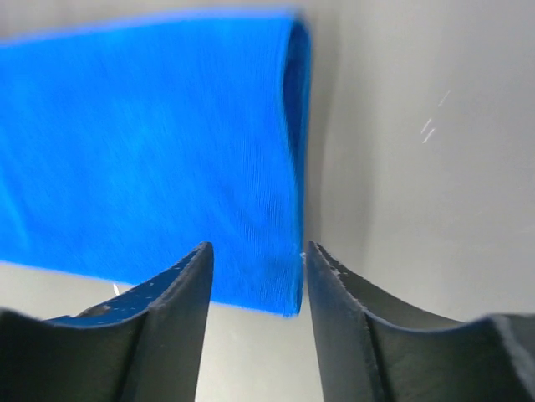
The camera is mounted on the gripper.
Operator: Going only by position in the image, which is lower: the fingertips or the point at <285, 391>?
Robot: the point at <285, 391>
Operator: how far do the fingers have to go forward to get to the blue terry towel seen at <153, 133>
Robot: approx. 9 centimeters
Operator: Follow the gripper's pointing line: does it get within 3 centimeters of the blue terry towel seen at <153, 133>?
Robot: no
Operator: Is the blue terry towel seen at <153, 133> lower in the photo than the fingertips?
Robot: no
